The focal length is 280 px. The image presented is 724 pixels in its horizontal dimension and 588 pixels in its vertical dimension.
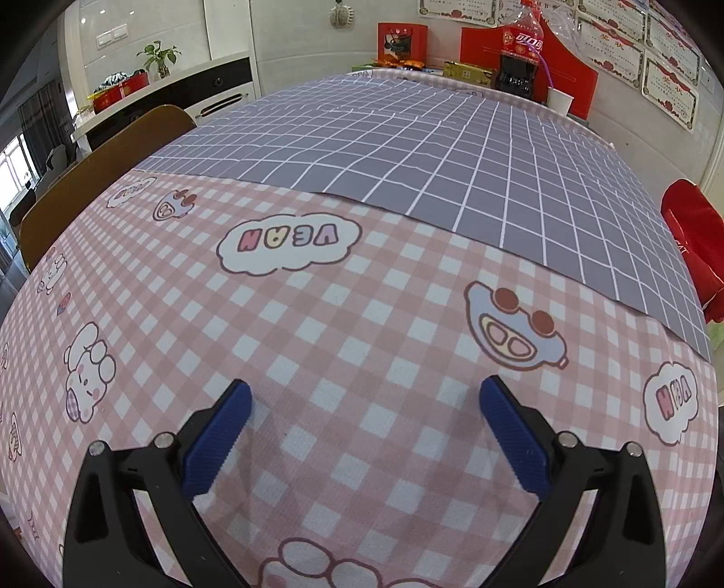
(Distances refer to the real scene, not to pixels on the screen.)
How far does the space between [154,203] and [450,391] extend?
318 millimetres

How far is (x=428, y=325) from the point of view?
135 mm

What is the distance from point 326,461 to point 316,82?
0.778 m

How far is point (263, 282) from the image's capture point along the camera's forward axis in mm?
153

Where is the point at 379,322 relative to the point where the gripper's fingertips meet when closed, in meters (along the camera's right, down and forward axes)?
(0.006, -0.027, 0.008)

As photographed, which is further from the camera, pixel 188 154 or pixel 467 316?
pixel 188 154

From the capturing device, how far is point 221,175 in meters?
0.240

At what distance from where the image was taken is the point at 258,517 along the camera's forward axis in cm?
8.2

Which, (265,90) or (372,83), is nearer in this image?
(372,83)

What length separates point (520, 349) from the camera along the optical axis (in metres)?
0.125

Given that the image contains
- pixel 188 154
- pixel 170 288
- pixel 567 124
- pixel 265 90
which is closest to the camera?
pixel 170 288

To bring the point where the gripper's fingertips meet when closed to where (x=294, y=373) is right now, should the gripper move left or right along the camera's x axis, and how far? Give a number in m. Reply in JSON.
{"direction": "left", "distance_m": 0.033}

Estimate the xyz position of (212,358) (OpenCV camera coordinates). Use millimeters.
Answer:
(-77, 28, 125)

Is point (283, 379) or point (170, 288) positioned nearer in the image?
point (283, 379)

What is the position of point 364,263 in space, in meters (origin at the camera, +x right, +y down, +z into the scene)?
(0.000, -0.023, 0.160)

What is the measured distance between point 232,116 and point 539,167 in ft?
1.691

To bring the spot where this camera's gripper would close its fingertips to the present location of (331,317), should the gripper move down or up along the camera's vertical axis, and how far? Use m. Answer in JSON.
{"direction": "up", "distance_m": 0.029}

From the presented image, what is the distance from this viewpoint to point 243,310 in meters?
0.142

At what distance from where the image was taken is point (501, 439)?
0.085 m

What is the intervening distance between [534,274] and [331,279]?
0.126m

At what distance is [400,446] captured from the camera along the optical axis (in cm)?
10.2

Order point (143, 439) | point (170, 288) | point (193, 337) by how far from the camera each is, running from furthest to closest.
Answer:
point (170, 288), point (193, 337), point (143, 439)

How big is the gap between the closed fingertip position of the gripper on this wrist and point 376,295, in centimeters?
4.4

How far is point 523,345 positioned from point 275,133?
35.9cm

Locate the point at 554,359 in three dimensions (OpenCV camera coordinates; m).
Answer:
(0.100, 0.030, 0.120)

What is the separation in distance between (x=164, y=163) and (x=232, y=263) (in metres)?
0.302

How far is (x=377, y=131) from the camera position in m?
0.290
